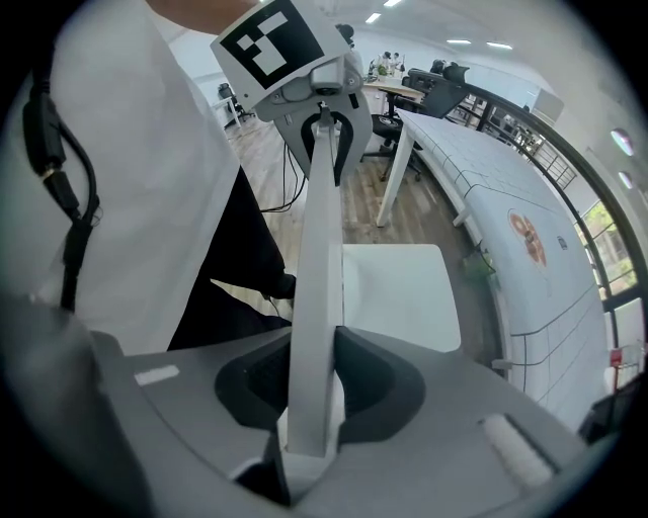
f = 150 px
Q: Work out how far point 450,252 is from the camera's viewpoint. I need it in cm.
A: Estimated at 99.0 centimetres.
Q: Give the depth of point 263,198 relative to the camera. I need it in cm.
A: I'd say 137.5 centimetres.
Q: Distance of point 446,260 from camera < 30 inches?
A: No.
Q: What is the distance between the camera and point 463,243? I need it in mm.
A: About 1011 millimetres from the camera.
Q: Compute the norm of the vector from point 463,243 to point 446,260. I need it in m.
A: approx 0.284 metres
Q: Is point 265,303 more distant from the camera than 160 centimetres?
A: No.
